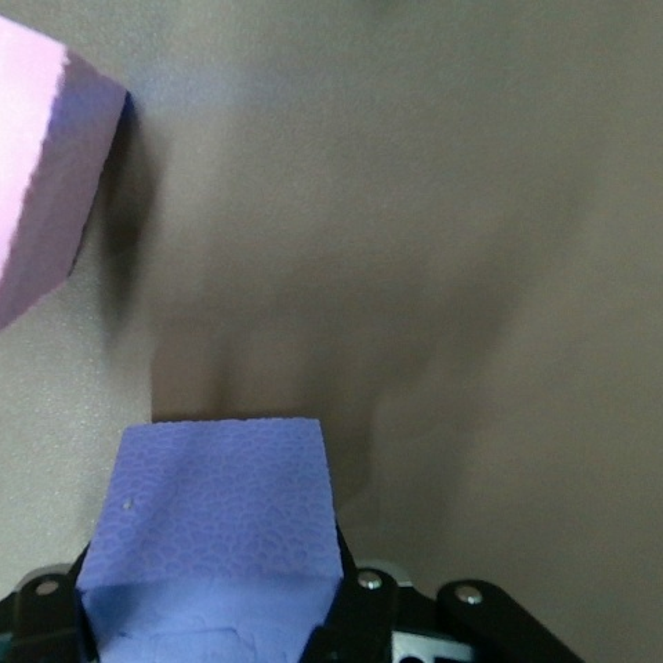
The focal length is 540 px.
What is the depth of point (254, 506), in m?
0.12
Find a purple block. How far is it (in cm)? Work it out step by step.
Pixel: (213, 562)
Opposite edges: (91, 546), (336, 538)
Span in the image = sqrt((336 - 91)^2 + (546 - 538)^2) = 245 px
Actual span ≈ 5.3 cm
Distance = focal length * actual span / span in the image = 540 * 5.3 / 245 = 11.7 cm
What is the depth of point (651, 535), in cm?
20.8
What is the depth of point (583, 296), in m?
0.17
